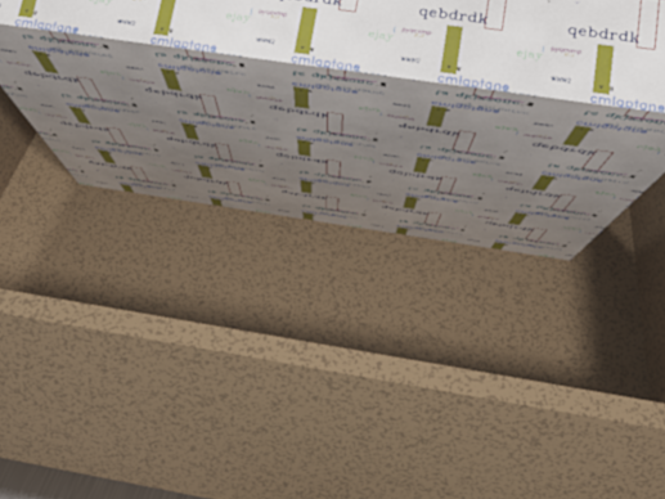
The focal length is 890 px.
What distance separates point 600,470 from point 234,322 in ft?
0.687

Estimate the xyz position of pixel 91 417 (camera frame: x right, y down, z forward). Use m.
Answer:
(-0.103, 0.072, 0.372)

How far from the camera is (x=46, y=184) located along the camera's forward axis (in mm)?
537

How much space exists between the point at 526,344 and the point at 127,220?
9.38 inches

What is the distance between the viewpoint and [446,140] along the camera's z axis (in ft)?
1.279

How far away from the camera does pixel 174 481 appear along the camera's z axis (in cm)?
40.4

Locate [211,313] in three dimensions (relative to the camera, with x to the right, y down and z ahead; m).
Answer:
(-0.066, 0.035, 0.481)

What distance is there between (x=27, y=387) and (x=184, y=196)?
0.193 m

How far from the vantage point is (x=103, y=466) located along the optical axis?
403 millimetres

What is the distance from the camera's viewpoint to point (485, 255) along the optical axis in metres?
0.527

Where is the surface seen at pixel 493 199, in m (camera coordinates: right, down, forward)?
(0.080, -0.025, 0.452)

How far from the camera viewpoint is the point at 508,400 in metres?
0.319

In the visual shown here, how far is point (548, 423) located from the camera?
12.78 inches

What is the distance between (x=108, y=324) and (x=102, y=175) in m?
0.209

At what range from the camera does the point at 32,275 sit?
48.7 cm

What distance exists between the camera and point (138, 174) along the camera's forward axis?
50.2 cm
